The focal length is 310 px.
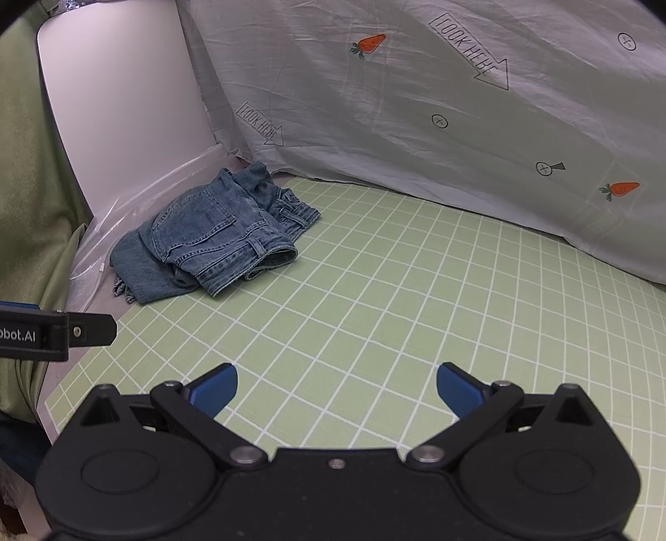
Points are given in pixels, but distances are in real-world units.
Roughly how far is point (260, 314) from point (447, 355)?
8.76 inches

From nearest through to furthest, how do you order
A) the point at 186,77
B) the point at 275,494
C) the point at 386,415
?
the point at 275,494, the point at 386,415, the point at 186,77

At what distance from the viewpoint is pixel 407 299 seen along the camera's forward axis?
381mm

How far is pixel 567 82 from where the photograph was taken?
0.245 meters

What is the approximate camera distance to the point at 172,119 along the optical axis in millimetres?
548

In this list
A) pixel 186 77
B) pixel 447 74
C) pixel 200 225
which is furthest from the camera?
pixel 186 77

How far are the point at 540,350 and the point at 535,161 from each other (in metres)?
0.260

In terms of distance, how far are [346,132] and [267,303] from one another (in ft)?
1.143

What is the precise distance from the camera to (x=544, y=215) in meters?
0.401

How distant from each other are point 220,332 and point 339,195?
368mm

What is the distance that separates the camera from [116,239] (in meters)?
0.480

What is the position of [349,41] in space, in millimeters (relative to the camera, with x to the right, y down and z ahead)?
(16, -392, 374)

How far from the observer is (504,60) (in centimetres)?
27.9

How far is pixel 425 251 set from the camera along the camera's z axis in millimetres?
450

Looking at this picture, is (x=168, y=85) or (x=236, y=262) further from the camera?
(x=168, y=85)

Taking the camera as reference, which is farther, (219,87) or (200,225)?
(219,87)

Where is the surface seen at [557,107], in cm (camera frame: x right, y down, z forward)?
(28.0, -23.5, 27.3)

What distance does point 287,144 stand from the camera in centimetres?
59.2

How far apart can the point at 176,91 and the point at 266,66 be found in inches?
9.14

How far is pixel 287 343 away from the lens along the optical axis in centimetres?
33.5

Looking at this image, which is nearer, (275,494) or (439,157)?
(275,494)

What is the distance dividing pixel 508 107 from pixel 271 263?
404mm

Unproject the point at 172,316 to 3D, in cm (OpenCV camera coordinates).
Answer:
(-22.5, 3.4, 37.5)
